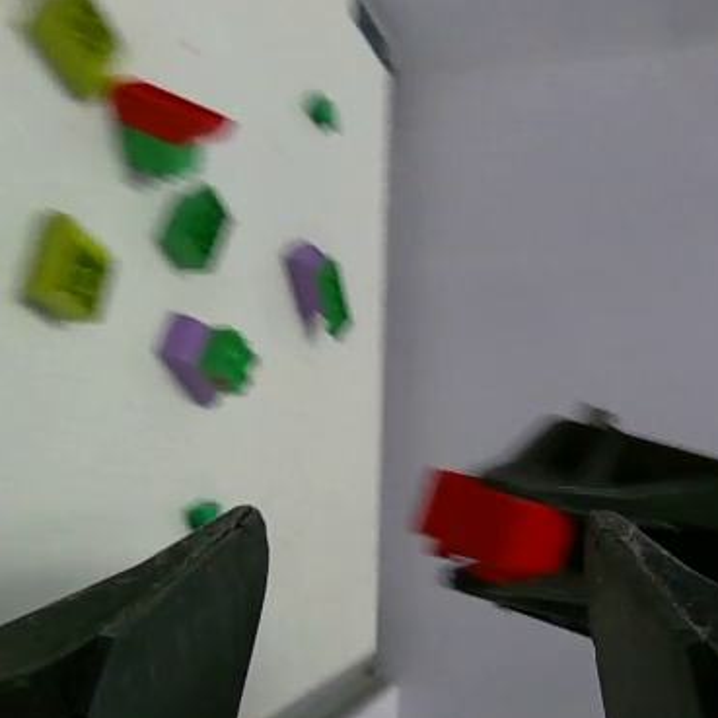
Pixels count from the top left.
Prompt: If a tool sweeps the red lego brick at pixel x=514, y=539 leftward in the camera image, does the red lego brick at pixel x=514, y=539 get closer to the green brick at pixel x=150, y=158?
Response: yes

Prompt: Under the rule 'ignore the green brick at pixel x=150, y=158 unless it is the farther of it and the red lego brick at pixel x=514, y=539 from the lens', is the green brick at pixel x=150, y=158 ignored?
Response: no

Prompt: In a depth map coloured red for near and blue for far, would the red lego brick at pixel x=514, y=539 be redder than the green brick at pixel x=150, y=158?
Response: yes

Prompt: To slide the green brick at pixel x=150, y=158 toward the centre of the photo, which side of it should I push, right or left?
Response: left

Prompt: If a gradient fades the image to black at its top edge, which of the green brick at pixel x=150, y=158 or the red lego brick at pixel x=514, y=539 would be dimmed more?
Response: the green brick

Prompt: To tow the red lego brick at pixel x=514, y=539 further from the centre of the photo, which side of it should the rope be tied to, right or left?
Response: right

